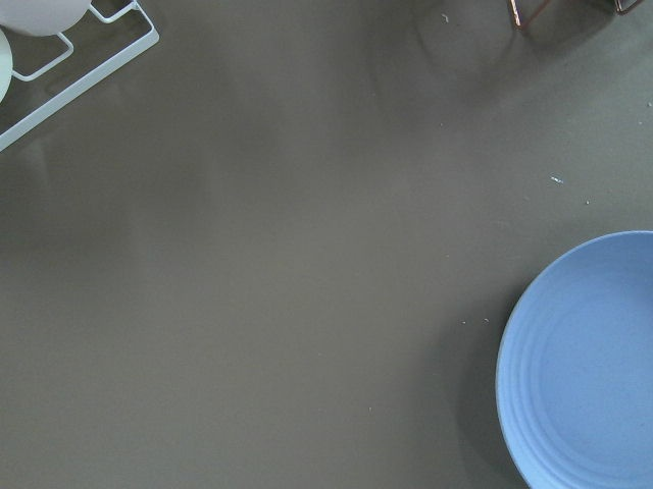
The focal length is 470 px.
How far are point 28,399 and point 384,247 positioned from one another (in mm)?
282

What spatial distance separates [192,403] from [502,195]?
0.932ft

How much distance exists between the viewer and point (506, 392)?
13.35 inches

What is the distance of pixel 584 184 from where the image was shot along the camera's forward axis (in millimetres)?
378

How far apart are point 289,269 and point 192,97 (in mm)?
152

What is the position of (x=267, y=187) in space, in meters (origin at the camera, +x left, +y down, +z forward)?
(0.045, -0.045, 0.362)

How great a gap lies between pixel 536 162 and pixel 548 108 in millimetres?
46

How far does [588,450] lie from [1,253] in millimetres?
460

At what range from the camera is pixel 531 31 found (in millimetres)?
385

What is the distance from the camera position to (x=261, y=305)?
35.5 cm

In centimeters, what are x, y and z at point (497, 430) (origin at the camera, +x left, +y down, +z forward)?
(-12.9, 13.9, 35.9)

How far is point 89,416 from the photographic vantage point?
0.341m

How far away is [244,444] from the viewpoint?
0.346 metres

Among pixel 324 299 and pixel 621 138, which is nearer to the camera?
pixel 324 299

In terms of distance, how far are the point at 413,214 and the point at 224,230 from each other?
145 mm

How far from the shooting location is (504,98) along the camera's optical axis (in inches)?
14.94

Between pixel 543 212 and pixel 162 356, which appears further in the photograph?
pixel 543 212

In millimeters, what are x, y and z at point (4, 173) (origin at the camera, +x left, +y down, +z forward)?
(240, -55, 352)

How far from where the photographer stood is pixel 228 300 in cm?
35.4

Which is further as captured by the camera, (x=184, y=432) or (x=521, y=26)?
(x=521, y=26)

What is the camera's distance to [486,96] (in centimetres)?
37.9
